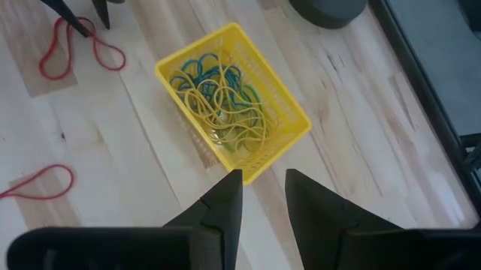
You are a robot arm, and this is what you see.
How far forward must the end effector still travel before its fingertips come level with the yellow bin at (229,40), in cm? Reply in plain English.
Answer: To be level with the yellow bin at (229,40), the gripper must still advance 21.9cm.
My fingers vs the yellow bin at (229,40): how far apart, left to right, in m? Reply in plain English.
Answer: With respect to the gripper tips, the lateral displacement of the yellow bin at (229,40) is 0.026m to the left.
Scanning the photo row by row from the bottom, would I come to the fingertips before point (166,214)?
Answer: No.
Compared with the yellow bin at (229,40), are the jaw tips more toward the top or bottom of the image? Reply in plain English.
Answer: The jaw tips are closer to the bottom edge than the yellow bin at (229,40).
